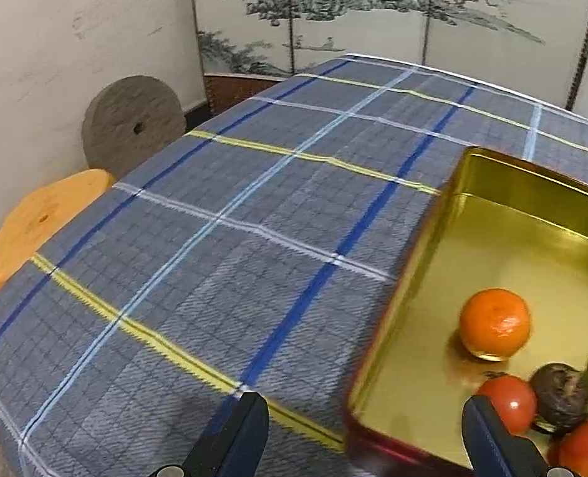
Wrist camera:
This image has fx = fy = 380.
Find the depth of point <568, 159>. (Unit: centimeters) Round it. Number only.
35
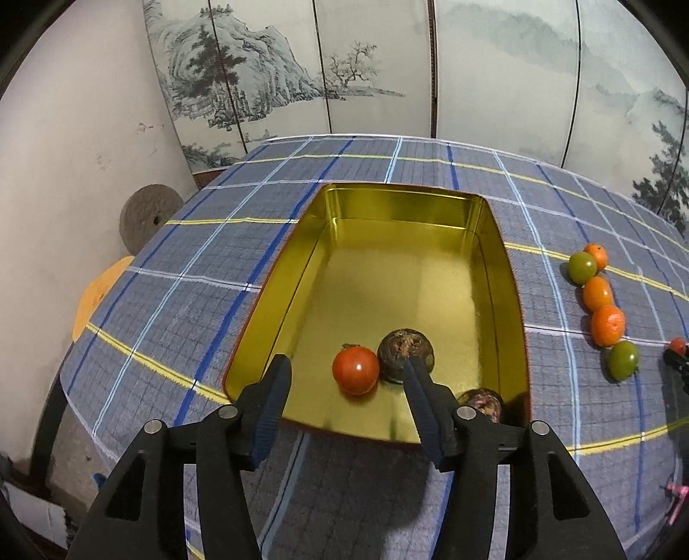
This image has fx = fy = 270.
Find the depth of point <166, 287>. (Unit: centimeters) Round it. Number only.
27
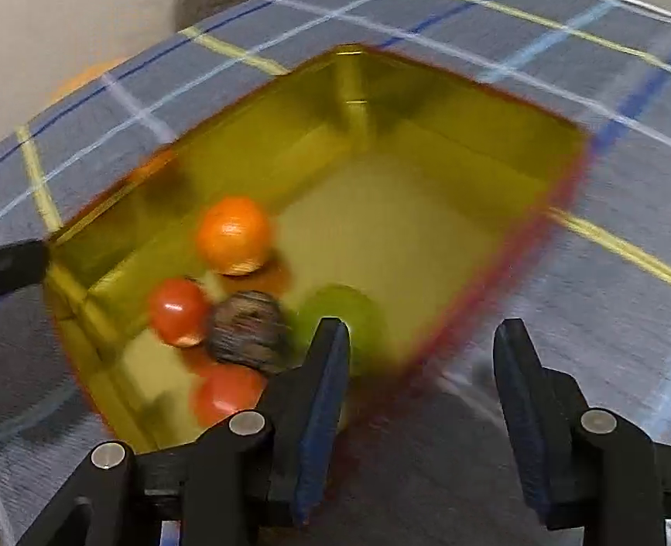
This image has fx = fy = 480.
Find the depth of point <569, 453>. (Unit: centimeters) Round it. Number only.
7
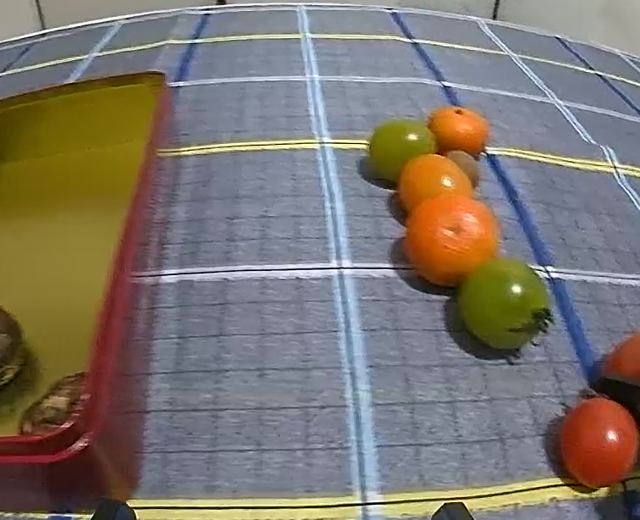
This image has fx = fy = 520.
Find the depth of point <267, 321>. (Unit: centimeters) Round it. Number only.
21
